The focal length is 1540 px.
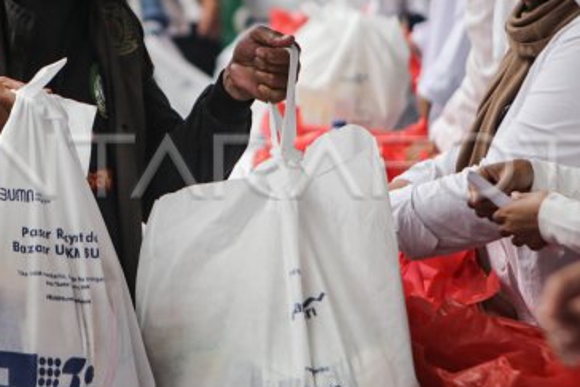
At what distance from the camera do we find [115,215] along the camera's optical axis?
270cm

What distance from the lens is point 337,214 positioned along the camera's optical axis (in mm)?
2451

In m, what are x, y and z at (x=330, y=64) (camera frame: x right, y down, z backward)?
(0.13, -0.42, -5.04)

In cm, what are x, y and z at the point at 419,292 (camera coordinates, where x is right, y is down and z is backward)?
(25, 19, -300)

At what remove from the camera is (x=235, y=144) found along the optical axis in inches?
112

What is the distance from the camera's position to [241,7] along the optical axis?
352 inches

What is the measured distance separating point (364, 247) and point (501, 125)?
26.5 inches

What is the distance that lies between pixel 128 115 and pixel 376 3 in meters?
4.32

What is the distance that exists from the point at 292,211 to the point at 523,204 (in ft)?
1.26

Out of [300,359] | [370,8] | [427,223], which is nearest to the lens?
[300,359]

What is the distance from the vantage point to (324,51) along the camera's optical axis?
509cm

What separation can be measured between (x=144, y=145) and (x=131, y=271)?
25cm

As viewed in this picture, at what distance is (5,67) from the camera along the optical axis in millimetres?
2530

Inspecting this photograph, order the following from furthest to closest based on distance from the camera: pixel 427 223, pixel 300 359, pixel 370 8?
pixel 370 8
pixel 427 223
pixel 300 359

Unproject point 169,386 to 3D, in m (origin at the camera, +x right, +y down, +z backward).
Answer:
(-0.19, 0.31, -2.45)

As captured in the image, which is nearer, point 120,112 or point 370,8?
point 120,112

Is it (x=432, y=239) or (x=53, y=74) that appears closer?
(x=53, y=74)

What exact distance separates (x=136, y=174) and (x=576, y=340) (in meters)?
1.40

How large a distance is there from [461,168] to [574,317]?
1.67m

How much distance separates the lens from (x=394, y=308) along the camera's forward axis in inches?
94.7

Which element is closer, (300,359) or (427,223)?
(300,359)

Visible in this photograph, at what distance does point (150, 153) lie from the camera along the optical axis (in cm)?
285

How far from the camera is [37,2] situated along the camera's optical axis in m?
2.62
